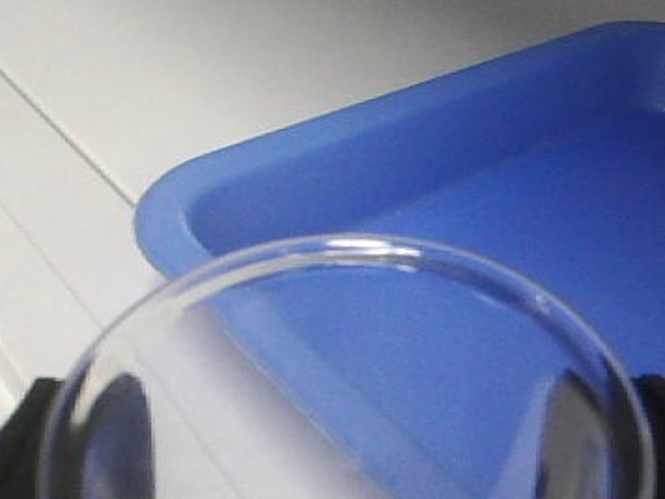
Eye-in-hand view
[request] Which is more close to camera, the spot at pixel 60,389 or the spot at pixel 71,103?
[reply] The spot at pixel 60,389.
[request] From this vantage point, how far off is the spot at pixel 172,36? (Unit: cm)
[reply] ~41.3 centimeters.
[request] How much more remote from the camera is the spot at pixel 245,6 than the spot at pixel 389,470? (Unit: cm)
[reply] ~28.2 centimeters.
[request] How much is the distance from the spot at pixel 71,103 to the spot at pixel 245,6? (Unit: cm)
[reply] ~12.8 centimeters.
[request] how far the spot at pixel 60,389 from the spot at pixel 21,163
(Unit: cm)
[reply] ~22.9 centimeters.
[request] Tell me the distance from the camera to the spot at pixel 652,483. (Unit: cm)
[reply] ~9.3 centimeters.
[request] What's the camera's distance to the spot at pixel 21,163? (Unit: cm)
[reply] ~31.7 centimeters.
